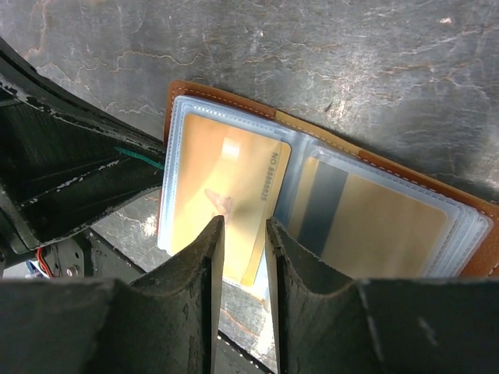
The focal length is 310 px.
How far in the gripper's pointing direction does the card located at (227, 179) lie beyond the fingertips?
1.5 cm ahead.
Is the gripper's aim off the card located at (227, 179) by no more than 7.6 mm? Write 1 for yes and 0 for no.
0
